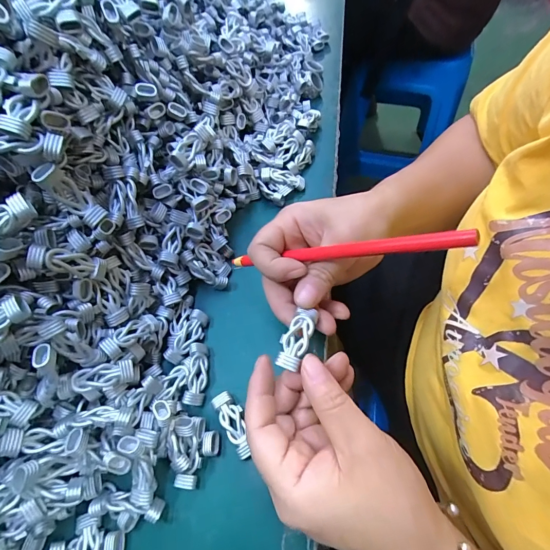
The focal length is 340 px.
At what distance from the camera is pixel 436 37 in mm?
720

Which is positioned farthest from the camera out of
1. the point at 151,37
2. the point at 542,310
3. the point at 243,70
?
the point at 243,70

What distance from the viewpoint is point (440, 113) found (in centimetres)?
89.3

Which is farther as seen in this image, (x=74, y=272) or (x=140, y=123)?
(x=140, y=123)

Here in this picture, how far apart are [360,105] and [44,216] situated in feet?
2.779

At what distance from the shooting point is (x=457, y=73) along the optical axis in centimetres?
81.7

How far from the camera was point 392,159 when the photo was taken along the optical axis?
1.068 m

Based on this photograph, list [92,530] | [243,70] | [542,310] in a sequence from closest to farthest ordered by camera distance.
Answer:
[542,310] < [92,530] < [243,70]

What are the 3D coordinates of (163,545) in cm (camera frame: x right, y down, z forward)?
(-7.0, 17.0, 21.2)

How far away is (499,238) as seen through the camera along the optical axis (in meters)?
0.207

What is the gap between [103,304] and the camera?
239 millimetres

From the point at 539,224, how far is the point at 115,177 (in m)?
0.275

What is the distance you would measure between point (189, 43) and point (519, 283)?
0.976 feet

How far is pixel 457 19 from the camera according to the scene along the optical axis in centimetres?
70.0

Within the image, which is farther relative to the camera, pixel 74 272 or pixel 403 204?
pixel 403 204

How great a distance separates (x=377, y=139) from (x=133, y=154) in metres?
1.226

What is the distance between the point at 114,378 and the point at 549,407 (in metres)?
0.247

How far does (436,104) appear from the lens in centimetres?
87.6

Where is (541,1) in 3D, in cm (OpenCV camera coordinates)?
(118.1, -121.3, 150.0)

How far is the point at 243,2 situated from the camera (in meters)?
0.379

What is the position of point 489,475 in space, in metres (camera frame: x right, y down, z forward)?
(0.110, 0.103, 0.173)

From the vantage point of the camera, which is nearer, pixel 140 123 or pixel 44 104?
pixel 44 104

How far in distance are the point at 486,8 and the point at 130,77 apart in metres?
0.808
